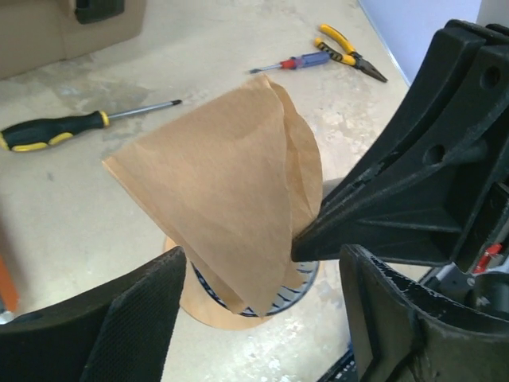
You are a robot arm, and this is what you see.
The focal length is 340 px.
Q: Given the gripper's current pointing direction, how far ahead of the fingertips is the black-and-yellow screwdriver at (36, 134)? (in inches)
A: 7.9 in.
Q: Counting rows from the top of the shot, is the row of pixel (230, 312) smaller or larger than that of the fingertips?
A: Larger.
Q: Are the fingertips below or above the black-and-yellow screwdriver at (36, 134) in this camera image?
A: Below.
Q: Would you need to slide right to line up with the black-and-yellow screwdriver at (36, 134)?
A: No.
